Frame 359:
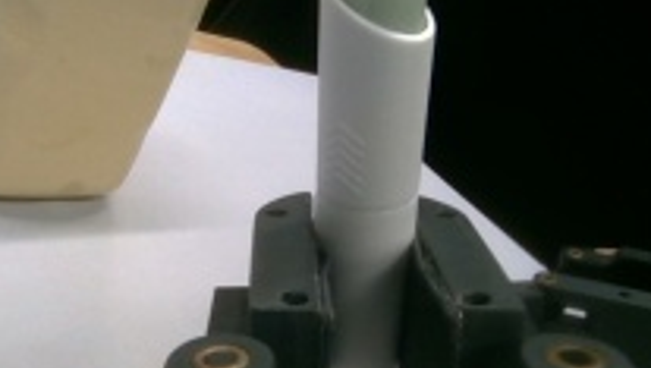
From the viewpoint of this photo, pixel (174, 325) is 26.1 centimeters away.
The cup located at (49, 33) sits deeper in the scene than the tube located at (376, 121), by 14.3 centimeters.
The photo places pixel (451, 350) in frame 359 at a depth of 7.7 centimeters.
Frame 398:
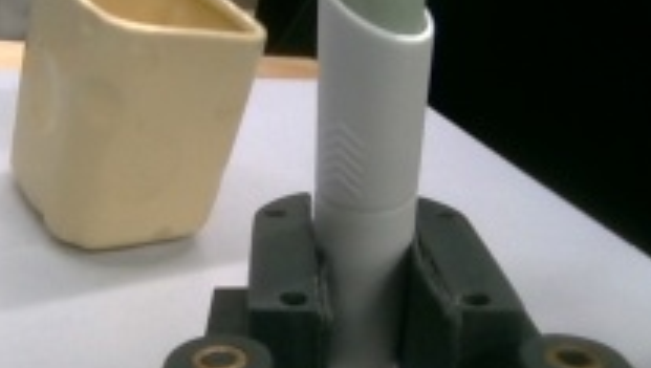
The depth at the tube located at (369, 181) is 8.7 centimeters.
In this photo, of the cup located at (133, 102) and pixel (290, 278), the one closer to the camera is pixel (290, 278).
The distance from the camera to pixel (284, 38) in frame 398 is 158.4 centimeters.
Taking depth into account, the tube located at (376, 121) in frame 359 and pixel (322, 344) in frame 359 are 2.8 centimeters apart.
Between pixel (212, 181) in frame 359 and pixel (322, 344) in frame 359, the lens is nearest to pixel (322, 344) in frame 359.
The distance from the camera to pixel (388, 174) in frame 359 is 8.8 centimeters.
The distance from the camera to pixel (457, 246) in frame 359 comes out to 9.2 centimeters.
